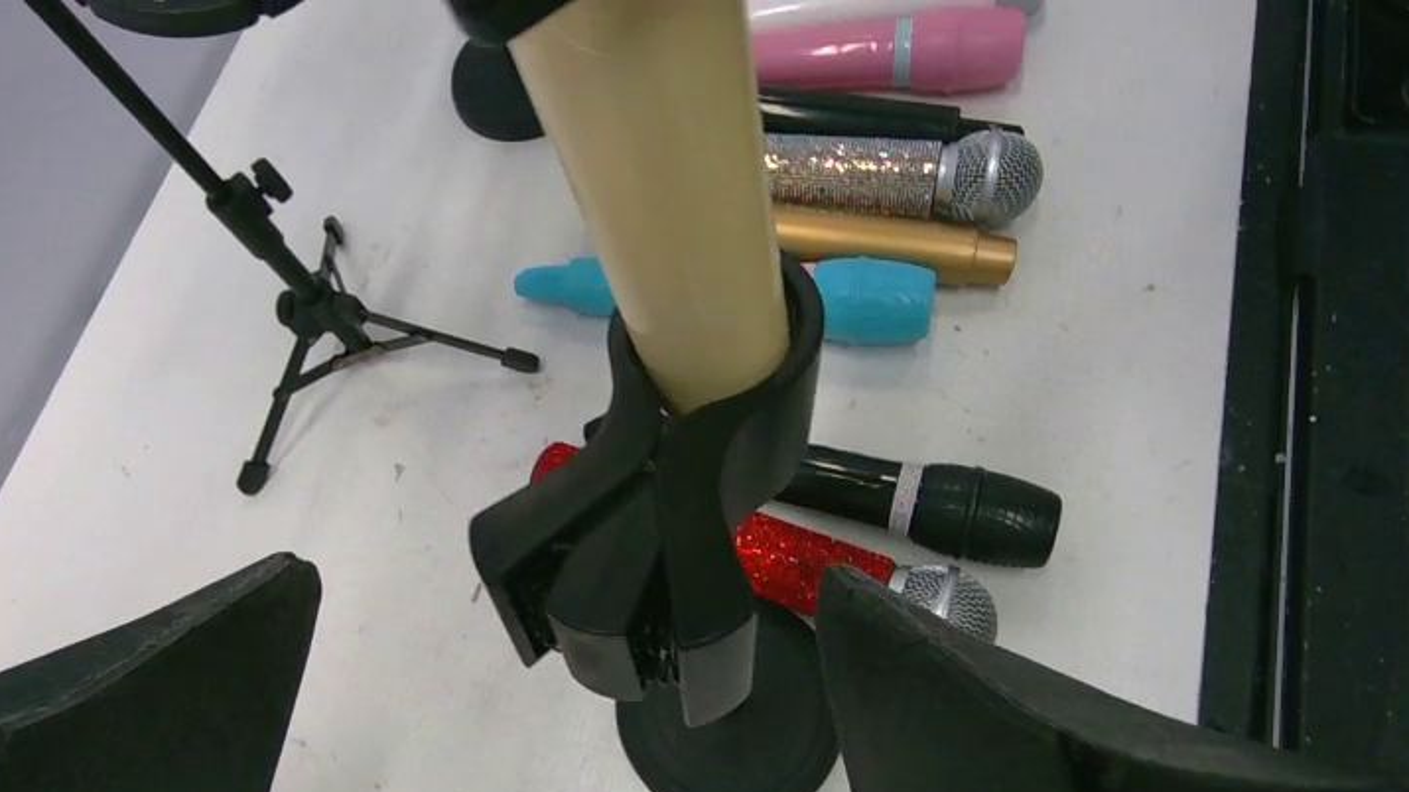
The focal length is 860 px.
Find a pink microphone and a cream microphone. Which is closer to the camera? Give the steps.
Pink microphone: pixel (946, 50), depth ≈ 48.8 cm
Cream microphone: pixel (633, 64), depth ≈ 11.3 cm
Comparison: 11.3 < 48.8
Answer: cream microphone
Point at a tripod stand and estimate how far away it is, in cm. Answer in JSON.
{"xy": [320, 310], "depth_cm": 47.4}
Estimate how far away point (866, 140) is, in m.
0.48
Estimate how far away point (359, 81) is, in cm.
63.4
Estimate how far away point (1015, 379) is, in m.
0.45
